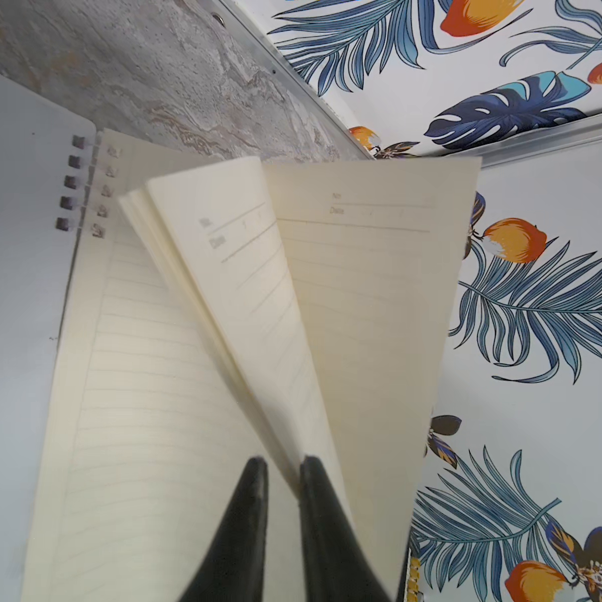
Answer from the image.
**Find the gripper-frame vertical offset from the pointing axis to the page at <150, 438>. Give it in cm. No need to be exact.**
6 down

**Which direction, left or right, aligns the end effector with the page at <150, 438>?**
left

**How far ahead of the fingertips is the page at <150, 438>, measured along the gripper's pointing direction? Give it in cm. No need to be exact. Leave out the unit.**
7

